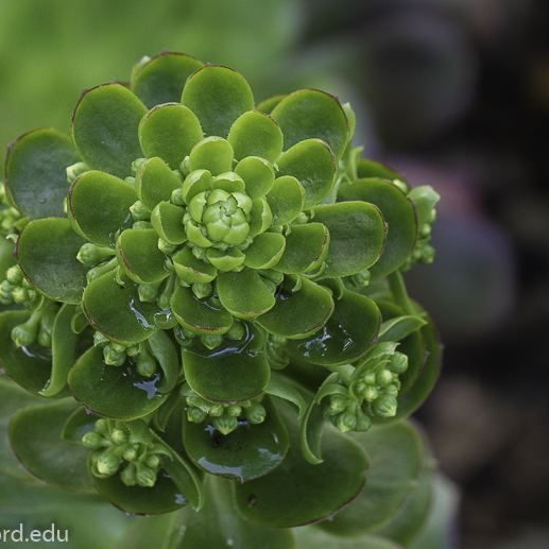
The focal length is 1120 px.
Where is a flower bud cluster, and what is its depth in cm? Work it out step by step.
Location: (367, 390)
Endpoints: (337, 426), (398, 352)
Span in pixels = sqrt((398 - 337)**2 + (426 - 352)**2) = 96 px
Actual span ~ 1.9 cm
Depth = focal length * actual span / span in pixels = 1120 * 1.9 / 96 = 22.2 cm
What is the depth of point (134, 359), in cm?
22.2
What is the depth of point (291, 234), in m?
0.213
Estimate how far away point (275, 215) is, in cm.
21.2
